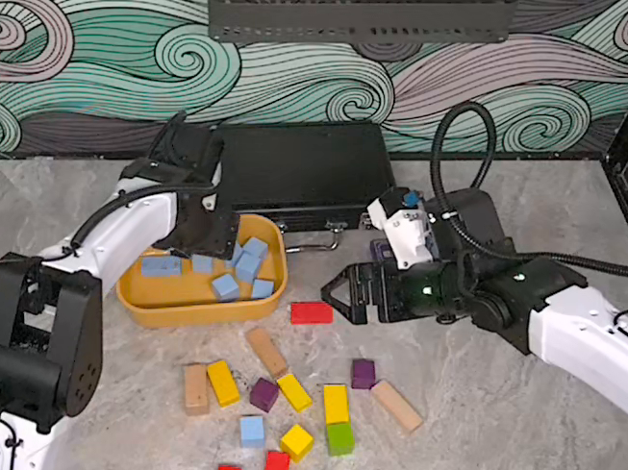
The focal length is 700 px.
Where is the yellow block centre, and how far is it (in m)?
(291, 390), 0.942 m
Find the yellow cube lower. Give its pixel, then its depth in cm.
(297, 441), 88.4 cm
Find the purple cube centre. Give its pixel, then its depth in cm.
(264, 393), 93.1 cm
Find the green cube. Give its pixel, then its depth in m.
(341, 440), 0.908 m
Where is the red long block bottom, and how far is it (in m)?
(275, 463), 0.886 m
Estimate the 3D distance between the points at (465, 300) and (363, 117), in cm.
62.9
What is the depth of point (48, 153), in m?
1.27
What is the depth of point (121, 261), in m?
0.66
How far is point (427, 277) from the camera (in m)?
0.73
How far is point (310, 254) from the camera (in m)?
1.11
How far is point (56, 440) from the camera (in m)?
0.61
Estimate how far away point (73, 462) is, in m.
0.89
